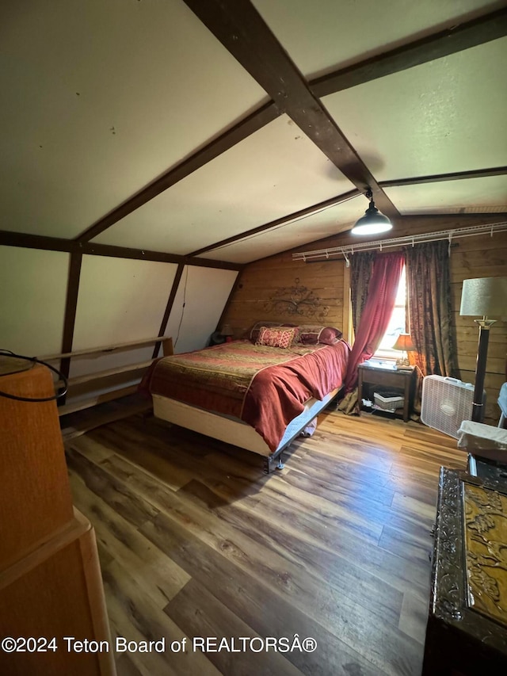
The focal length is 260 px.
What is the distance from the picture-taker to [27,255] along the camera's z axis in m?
2.02

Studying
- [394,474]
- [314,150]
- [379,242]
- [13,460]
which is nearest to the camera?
[13,460]

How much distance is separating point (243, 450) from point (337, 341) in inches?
70.6

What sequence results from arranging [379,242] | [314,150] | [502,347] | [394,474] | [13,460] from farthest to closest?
[379,242], [502,347], [394,474], [314,150], [13,460]

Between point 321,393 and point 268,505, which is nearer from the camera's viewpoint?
point 268,505

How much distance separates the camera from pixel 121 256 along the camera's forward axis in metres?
2.56

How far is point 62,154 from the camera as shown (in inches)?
49.6

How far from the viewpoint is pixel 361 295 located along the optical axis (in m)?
3.23

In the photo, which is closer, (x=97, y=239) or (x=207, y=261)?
(x=97, y=239)

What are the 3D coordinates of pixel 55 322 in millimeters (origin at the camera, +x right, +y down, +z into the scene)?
(-1925, -154, 2520)

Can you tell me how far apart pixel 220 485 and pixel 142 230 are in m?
2.22

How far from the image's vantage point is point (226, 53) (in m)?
0.93

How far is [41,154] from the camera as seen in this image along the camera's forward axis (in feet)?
4.06

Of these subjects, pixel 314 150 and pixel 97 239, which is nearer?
pixel 314 150

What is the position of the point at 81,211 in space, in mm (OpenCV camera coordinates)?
(-1211, -890, 1834)

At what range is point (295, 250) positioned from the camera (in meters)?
3.79

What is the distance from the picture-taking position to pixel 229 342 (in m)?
3.69

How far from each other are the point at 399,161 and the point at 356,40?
953 mm

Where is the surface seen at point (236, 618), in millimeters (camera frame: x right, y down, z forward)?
(-76, 1253, 1160)

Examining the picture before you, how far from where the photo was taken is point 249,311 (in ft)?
14.2

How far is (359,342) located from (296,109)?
2594 mm

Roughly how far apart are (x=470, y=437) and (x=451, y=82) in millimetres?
1857

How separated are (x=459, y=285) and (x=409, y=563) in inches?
99.6
